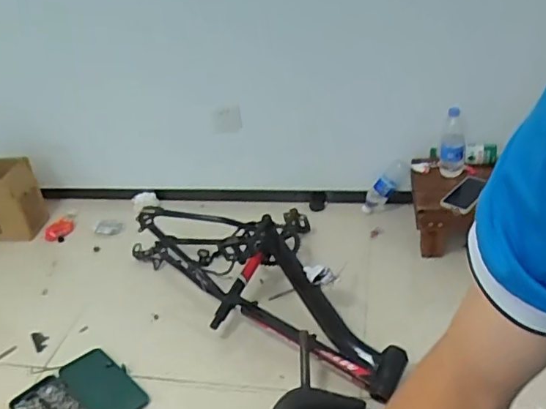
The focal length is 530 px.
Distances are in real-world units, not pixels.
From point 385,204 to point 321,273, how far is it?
49.1 centimetres

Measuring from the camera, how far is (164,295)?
1558 millimetres

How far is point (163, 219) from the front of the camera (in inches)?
57.89

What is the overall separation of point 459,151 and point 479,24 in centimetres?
35.5

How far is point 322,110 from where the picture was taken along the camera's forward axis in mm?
1489

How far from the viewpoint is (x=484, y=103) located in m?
1.557

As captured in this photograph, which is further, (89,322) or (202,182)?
(202,182)

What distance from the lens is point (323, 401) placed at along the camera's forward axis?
108.8 centimetres

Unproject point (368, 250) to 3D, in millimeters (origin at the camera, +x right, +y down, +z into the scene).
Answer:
(285, 138, 1571)

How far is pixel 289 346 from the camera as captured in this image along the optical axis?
1269 millimetres

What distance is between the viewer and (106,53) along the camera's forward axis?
0.851 metres

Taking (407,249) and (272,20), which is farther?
(407,249)

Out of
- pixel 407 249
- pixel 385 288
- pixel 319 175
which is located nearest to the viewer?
pixel 385 288

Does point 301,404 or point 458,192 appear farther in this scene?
point 458,192

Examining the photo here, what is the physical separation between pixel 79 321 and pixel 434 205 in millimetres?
1034

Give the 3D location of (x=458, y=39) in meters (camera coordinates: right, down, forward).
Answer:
(0.511, -0.457, 1.445)

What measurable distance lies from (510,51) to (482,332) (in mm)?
1449

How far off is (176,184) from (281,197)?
36.7 cm

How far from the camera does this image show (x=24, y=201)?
1.746 m

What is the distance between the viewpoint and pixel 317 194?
1.844m

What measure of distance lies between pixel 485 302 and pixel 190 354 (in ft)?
3.616

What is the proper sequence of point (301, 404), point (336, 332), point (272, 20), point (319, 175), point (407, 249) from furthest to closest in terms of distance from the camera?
point (319, 175), point (407, 249), point (336, 332), point (301, 404), point (272, 20)

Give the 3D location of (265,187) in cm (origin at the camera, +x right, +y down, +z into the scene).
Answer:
(-2.5, -5.9, 182.7)
